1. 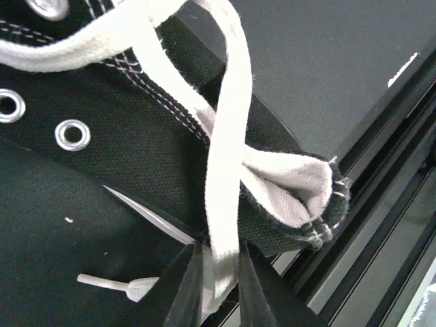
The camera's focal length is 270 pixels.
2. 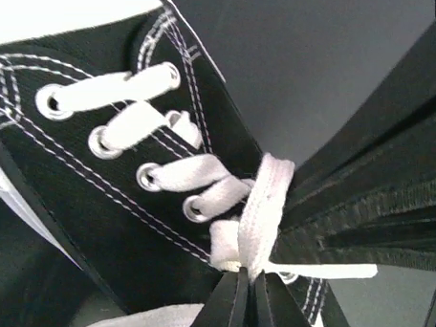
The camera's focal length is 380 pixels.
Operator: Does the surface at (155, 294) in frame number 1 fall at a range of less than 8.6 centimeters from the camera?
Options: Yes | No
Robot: Yes
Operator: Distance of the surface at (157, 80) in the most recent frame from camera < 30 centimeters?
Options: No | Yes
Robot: Yes
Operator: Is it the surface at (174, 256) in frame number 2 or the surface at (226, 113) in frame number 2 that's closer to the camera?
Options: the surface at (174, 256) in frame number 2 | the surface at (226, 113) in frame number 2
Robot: the surface at (174, 256) in frame number 2
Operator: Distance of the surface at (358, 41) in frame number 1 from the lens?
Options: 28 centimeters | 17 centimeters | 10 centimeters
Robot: 17 centimeters
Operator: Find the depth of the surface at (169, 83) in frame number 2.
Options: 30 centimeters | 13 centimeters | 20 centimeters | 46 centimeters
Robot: 13 centimeters
